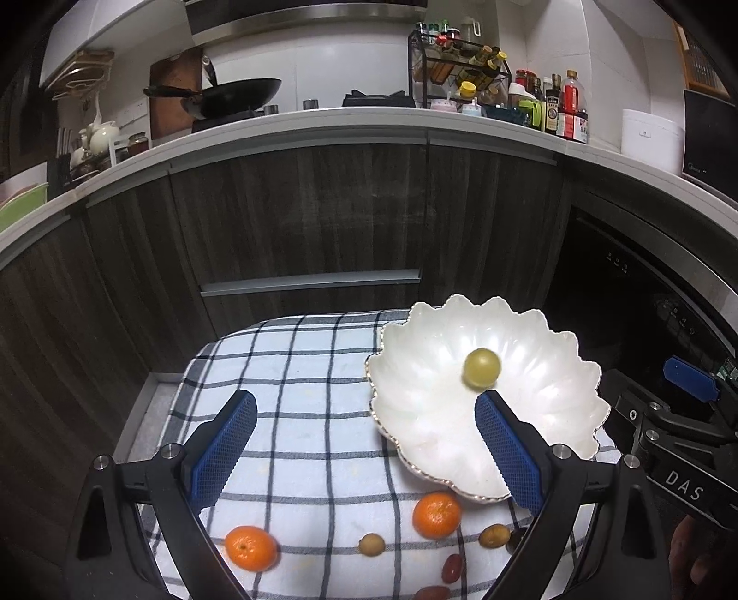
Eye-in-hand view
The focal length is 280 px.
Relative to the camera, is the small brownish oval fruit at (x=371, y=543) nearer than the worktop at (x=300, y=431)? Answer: yes
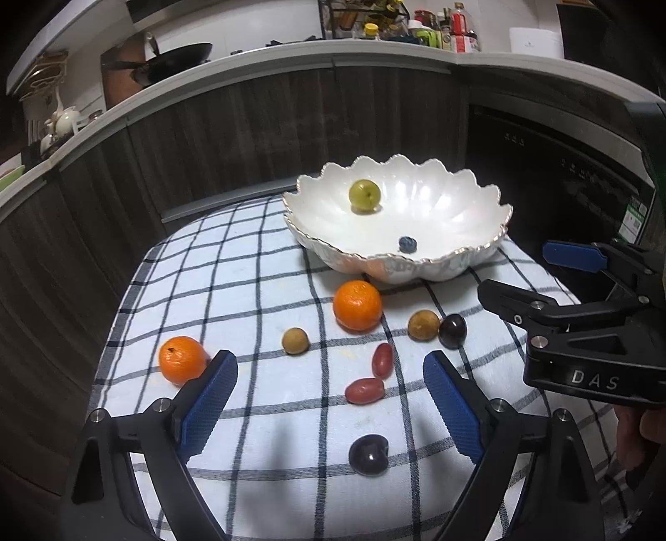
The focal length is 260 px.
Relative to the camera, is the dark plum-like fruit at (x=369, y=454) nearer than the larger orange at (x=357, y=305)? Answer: yes
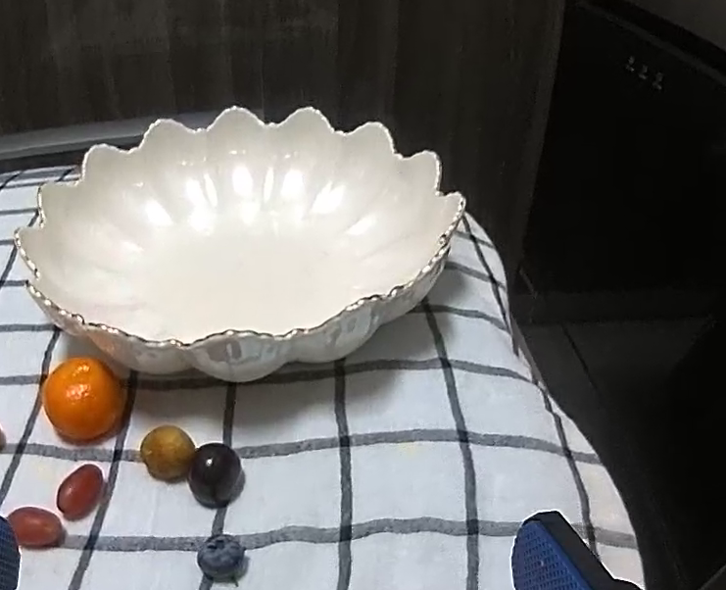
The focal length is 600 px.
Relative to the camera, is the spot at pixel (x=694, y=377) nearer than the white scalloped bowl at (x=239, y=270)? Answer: no
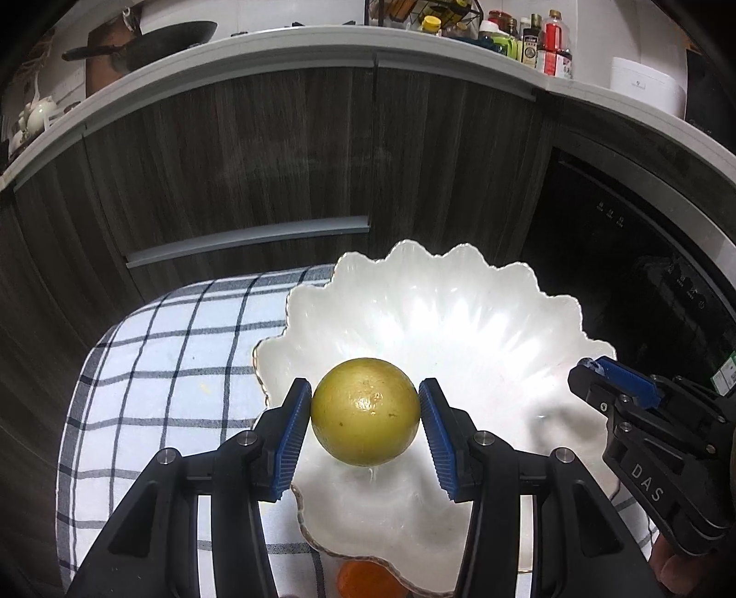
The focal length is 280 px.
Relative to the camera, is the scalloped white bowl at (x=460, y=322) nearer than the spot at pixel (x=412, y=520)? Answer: no
